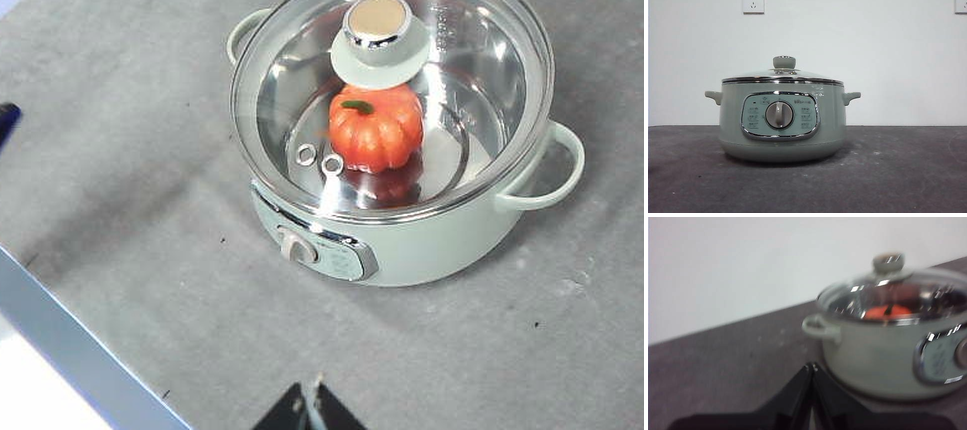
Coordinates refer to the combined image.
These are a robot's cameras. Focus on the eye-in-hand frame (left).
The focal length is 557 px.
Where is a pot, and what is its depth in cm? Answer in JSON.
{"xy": [399, 229], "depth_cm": 38.7}
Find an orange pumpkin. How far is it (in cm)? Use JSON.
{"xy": [376, 127], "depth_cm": 44.5}
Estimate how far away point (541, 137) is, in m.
0.390
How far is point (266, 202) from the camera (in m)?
0.435
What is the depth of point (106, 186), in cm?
61.3
